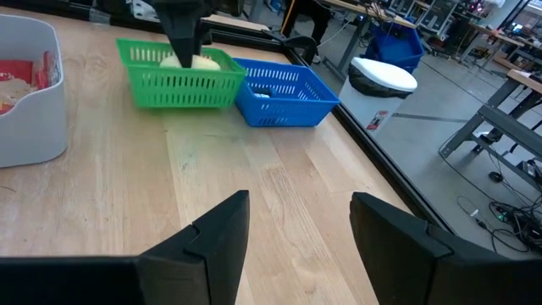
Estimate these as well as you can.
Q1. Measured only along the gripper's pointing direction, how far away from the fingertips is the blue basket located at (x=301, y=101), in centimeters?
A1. 29.5 cm forward.

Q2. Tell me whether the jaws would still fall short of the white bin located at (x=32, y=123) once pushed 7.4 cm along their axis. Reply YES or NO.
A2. YES.

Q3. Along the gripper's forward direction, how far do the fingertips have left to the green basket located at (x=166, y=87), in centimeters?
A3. 24.1 cm more.

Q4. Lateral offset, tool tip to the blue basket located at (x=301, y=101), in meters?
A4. 0.030 m to the right.

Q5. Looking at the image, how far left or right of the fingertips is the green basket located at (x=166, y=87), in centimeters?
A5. About 14.0 cm to the left.

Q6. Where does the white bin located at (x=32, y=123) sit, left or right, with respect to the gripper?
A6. Left, as far as I can tell.

